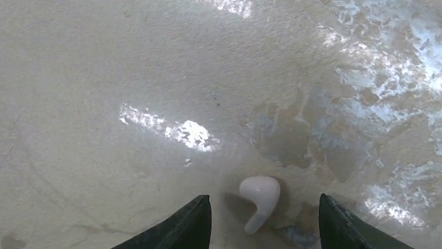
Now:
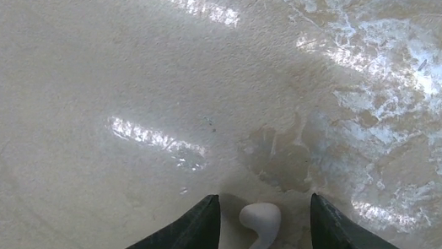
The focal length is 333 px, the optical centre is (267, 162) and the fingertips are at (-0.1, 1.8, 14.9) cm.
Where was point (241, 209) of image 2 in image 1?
[242, 182]
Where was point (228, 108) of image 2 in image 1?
[232, 83]
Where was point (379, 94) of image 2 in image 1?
[380, 72]
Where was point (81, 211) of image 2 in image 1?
[90, 180]
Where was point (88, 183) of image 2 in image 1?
[97, 153]
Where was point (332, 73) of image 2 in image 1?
[335, 50]
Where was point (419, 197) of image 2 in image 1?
[418, 176]
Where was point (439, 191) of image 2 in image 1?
[437, 171]
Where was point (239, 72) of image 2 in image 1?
[245, 47]
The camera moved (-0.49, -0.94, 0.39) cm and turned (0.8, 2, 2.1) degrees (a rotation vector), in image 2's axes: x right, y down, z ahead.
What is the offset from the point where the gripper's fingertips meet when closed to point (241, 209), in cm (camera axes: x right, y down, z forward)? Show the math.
Match in image 1: (242, 182)
Lens distortion: small
With the camera's turn undone = (242, 182) rotated by (-0.8, -2, -2.1) degrees = (231, 188)
Parallax in y = 188 - 209 = -21 px
Pixels from centre = 188 - 162 = 26 px
Depth = (focal length * move down - pixels from centre * move ahead) / parallax = (333 * (-0.94) - 26 * 0.39) / (-21) = (-313.02 - 10.14) / (-21) = -323.16 / (-21) = 15.4 cm
Right of the camera = (x - centre x) * depth / focal length = (241 - 267) * 15.4 / 333 = -1.2 cm
Down from the camera = (y - centre y) * depth / focal length = (209 - 162) * 15.4 / 333 = 2.2 cm
From the fingertips = (right, down, depth) - fingertips = (-1.2, 2.2, 15.4) - (-0.1, 1.8, 14.9) = (-1.1, 0.4, 0.5) cm
Between the fingers? yes
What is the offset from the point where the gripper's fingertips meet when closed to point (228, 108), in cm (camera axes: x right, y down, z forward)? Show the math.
Match in image 1: (232, 83)
Lens distortion: small
With the camera's turn undone = (232, 83) rotated by (-0.8, -2, -2.1) degrees = (218, 89)
Parallax in y = 89 - 108 = -19 px
Pixels from centre = 89 - 162 = -73 px
Depth = (focal length * move down - pixels from centre * move ahead) / parallax = (333 * (-0.94) - (-73) * 0.39) / (-19) = (-313.02 - (-28.47)) / (-19) = -284.55 / (-19) = 15.0 cm
Right of the camera = (x - centre x) * depth / focal length = (228 - 267) * 15.0 / 333 = -1.8 cm
Down from the camera = (y - centre y) * depth / focal length = (108 - 162) * 15.0 / 333 = -2.4 cm
From the fingertips = (right, down, depth) - fingertips = (-1.8, -2.4, 15.0) - (-0.1, 1.8, 14.9) = (-1.7, -4.2, 0.1) cm
Between the fingers? no
